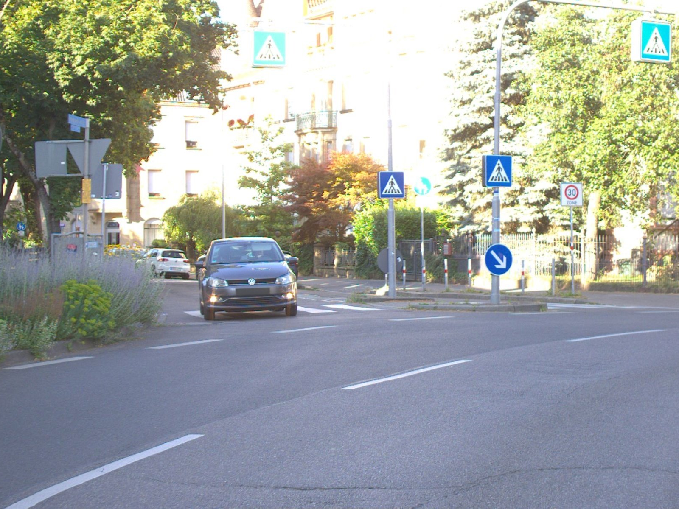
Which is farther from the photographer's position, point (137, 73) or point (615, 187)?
point (615, 187)

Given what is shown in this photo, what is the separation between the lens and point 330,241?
6412 centimetres

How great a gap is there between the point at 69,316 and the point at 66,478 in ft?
31.9

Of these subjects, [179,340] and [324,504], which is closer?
[324,504]

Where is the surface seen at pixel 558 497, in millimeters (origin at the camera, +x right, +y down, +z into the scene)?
(1195, 1319, 7953)

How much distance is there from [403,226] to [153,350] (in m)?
36.8

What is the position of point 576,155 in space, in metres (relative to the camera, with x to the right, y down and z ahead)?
(6.49, -2.71, 39.84)

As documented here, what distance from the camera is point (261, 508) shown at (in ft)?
25.6

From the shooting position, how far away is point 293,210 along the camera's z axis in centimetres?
7285

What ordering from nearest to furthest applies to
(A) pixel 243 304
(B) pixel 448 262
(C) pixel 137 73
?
(A) pixel 243 304, (C) pixel 137 73, (B) pixel 448 262

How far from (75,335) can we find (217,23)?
2443 cm

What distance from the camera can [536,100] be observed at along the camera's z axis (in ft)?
158

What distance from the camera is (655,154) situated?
1519 inches

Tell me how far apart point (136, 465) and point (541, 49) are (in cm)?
3996

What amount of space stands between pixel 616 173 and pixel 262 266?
54.0 ft

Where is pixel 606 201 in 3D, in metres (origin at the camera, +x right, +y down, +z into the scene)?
(7.52, -1.48, 41.02)

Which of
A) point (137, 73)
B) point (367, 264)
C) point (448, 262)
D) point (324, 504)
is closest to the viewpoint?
point (324, 504)

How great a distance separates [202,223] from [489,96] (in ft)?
107

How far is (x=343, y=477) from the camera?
339 inches

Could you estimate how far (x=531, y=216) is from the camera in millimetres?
46414

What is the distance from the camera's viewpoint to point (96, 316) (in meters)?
18.8

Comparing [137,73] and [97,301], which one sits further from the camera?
[137,73]

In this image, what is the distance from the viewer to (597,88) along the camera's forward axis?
40.0 m
